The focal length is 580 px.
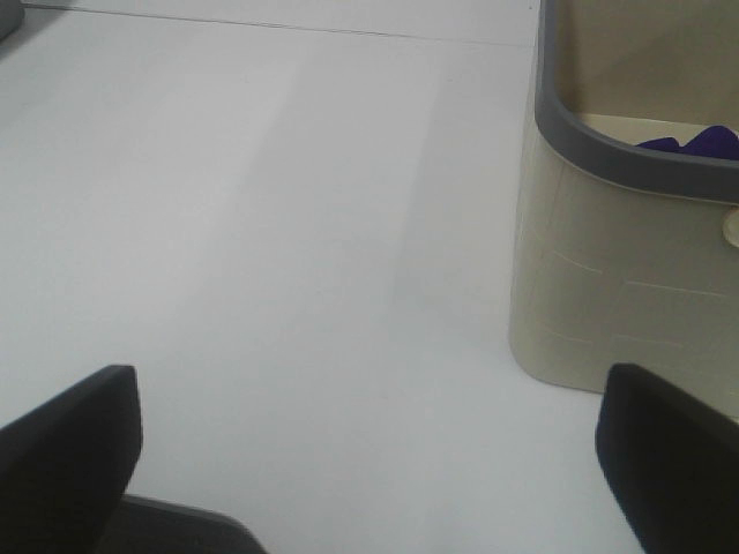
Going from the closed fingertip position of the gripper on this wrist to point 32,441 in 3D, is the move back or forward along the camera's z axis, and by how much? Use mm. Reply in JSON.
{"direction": "back", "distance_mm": 35}

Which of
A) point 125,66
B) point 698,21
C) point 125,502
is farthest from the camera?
point 125,66

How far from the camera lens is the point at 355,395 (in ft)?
1.307

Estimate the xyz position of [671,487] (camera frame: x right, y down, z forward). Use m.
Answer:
(0.051, 0.039, 0.098)

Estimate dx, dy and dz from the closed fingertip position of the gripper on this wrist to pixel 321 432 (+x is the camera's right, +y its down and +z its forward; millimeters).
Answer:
(-32, 84, 260)

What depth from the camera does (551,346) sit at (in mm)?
363

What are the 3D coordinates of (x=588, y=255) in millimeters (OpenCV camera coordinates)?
(108, -1, 288)

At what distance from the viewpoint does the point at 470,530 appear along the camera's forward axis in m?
0.340

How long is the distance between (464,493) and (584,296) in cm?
14.2

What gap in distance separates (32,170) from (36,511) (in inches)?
22.04

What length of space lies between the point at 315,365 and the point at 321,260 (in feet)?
0.325

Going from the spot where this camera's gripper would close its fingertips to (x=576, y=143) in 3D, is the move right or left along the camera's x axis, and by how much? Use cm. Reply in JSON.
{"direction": "right", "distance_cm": 8.7}

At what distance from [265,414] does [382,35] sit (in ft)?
1.661

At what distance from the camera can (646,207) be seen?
0.250m

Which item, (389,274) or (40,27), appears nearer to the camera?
(389,274)

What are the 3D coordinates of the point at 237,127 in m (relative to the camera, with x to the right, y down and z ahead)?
(-0.137, -0.134, 0.598)

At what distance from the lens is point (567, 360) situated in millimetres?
369

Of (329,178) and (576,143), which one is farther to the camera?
(329,178)

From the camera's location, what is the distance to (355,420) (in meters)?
0.386

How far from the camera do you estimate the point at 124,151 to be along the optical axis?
57.5 cm

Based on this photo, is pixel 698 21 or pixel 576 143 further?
pixel 698 21

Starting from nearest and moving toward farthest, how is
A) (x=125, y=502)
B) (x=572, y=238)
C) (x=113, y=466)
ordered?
(x=113, y=466) → (x=572, y=238) → (x=125, y=502)

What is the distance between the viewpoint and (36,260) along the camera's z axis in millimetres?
484

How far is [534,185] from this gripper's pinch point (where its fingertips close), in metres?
0.210

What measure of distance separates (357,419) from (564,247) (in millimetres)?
181

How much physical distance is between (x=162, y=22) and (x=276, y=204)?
14.97 inches

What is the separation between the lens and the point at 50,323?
442 millimetres
